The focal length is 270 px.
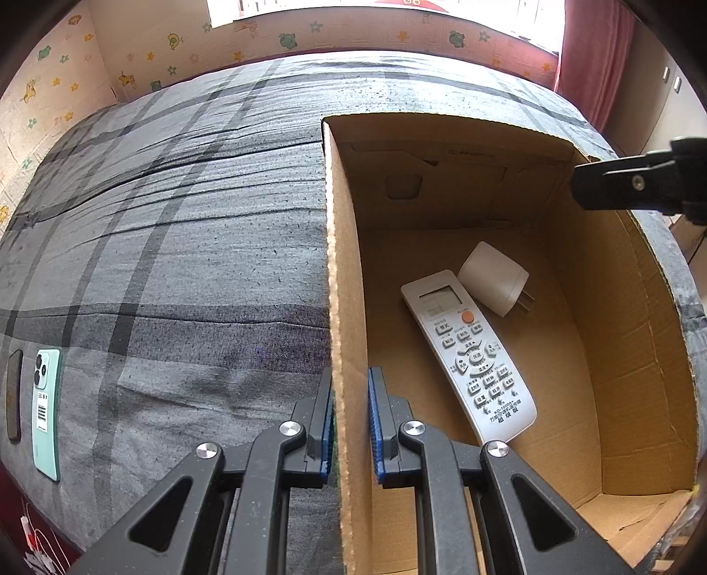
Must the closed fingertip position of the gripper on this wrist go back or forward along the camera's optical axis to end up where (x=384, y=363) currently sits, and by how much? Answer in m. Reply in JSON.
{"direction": "forward", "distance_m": 0.054}

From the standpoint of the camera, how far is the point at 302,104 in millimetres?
383

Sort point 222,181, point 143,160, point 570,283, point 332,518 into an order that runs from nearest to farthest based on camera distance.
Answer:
point 332,518
point 570,283
point 222,181
point 143,160

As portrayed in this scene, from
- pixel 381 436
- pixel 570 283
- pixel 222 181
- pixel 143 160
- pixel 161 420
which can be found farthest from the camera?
pixel 143 160

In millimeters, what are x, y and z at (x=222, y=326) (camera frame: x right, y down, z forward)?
(-101, 16, 200)

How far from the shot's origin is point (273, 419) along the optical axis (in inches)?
6.60

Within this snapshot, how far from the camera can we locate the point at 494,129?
14.8cm

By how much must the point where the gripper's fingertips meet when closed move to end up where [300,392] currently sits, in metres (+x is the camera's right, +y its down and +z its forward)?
(-0.033, 0.024, 0.046)

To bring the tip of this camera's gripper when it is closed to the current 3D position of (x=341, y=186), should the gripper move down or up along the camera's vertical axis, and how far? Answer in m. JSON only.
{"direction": "up", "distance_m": 0.098}

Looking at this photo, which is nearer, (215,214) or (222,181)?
(215,214)

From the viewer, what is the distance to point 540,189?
0.632 feet

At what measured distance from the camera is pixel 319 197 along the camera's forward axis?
0.264 meters

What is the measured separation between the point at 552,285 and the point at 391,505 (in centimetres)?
23.3

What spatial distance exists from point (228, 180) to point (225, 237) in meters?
0.102

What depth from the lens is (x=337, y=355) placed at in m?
0.080

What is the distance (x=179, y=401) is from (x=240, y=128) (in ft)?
1.367

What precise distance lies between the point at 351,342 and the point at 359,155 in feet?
0.461

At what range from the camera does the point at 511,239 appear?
230 millimetres

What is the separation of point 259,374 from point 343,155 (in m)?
0.165

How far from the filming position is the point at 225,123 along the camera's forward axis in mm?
372

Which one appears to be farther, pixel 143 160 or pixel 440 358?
pixel 143 160

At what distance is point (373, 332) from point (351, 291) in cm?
9.2

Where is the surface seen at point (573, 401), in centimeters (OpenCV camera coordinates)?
(18.7, 8.0, 15.9)

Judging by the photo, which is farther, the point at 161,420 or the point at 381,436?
the point at 161,420

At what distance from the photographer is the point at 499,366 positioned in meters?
0.158

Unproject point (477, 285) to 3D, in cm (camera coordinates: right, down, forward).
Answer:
(9.7, -1.6, 19.0)

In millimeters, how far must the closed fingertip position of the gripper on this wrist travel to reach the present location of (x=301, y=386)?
61
